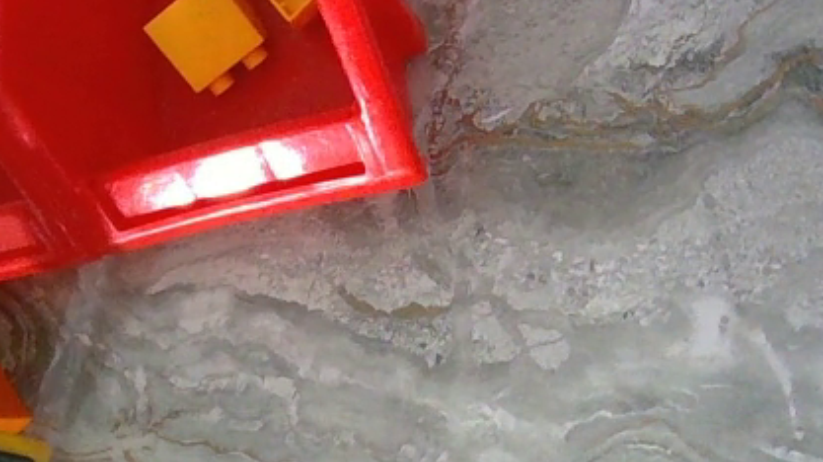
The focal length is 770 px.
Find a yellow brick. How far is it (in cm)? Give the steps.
Position in the image: (208, 30)
Edge pixels: (177, 64), (249, 6)
Size in the image = sqrt((249 - 177)^2 + (64 - 6)^2) = 92 px
True size ≈ 3.3 cm
Depth = focal length * true size / size in the image = 770 * 3.3 / 92 = 27.6 cm
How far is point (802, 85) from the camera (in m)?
0.217
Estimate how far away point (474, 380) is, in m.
0.240
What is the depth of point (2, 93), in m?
0.225
